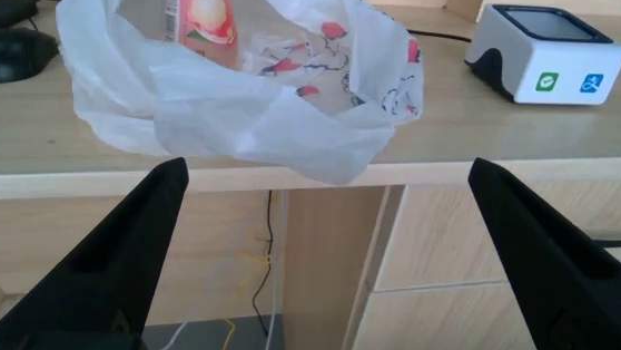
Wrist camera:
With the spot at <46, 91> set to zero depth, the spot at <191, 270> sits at sixty-two centimetres.
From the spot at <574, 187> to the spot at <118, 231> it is thirty-six centimetres.
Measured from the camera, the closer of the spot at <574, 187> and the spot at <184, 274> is the spot at <574, 187>.
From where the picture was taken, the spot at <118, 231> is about nine centimetres away.
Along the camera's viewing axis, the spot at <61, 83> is thirty-one centimetres out.
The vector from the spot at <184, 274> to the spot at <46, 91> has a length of seventy-one centimetres.
